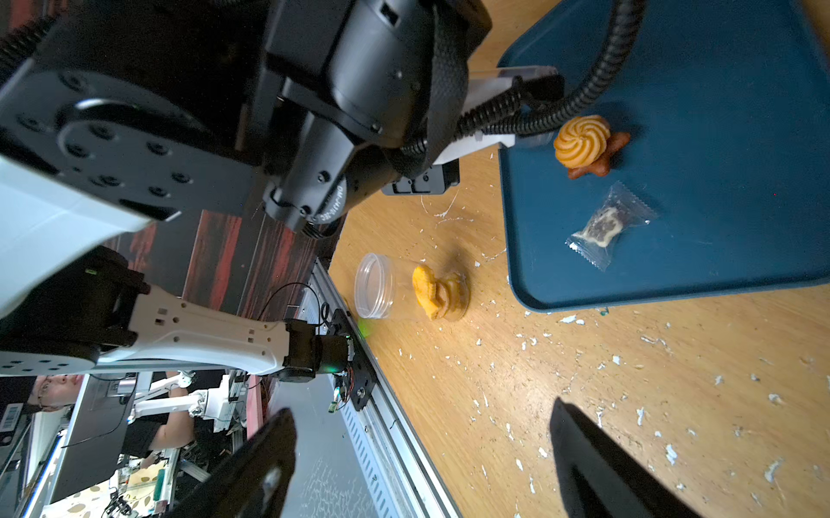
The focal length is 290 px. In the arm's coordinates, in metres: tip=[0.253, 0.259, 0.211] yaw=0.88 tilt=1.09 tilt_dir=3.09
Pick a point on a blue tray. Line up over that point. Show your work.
Blue tray: at (718, 89)
Going straight down, the gripper lands at: (624, 390)
Gap right in the picture ≈ 0.099 m
Gap up in the picture ≈ 0.192 m
Picture right, in the arm's axes = (cos(yaw), sin(yaw)) = (cos(0.88), sin(0.88)) = (0.637, 0.771)
Picture up, in the arm's axes = (-sin(yaw), cos(yaw)) = (-0.771, 0.637)
Move = gap right × picture right + gap up × picture up = 0.099 × (0.637, 0.771) + 0.192 × (-0.771, 0.637) = (-0.085, 0.199) m
Goal = tip + move = (0.253, 0.259) + (-0.085, 0.199) = (0.168, 0.458) m
Distance to move = √((-0.085)² + 0.199²) = 0.216 m
Lined up before moving (within 0.02 m)? 0.216 ≥ 0.02, so no
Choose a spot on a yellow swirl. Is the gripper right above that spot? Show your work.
Yellow swirl: at (582, 139)
Going straight down, the gripper lands at: (624, 390)
Gap right in the picture ≈ 0.022 m (measured in the arm's xy plane; from this camera angle, the point appears left of the landing spot)
Gap up in the picture ≈ 0.175 m
Picture right, in the arm's axes = (cos(yaw), sin(yaw)) = (cos(0.88), sin(0.88)) = (0.637, 0.771)
Picture up, in the arm's axes = (-sin(yaw), cos(yaw)) = (-0.771, 0.637)
Move = gap right × picture right + gap up × picture up = 0.022 × (0.637, 0.771) + 0.175 × (-0.771, 0.637) = (-0.121, 0.128) m
Goal = tip + move = (0.253, 0.259) + (-0.121, 0.128) = (0.132, 0.387) m
Distance to move = √((-0.121)² + 0.128²) = 0.176 m
Lined up (within 0.02 m)? 0.176 ≥ 0.02, so no
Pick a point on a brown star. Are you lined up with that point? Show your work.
Brown star: at (604, 169)
Going straight down, the gripper lands at: (624, 390)
Gap right in the picture ≈ 0.023 m (measured in the arm's xy plane; from this camera angle, the point appears left of the landing spot)
Gap up in the picture ≈ 0.163 m
Picture right, in the arm's axes = (cos(yaw), sin(yaw)) = (cos(0.88), sin(0.88)) = (0.637, 0.771)
Picture up, in the arm's axes = (-sin(yaw), cos(yaw)) = (-0.771, 0.637)
Move = gap right × picture right + gap up × picture up = 0.023 × (0.637, 0.771) + 0.163 × (-0.771, 0.637) = (-0.111, 0.122) m
Goal = tip + move = (0.253, 0.259) + (-0.111, 0.122) = (0.142, 0.381) m
Distance to move = √((-0.111)² + 0.122²) = 0.165 m
Lined up (within 0.02 m)? 0.165 ≥ 0.02, so no
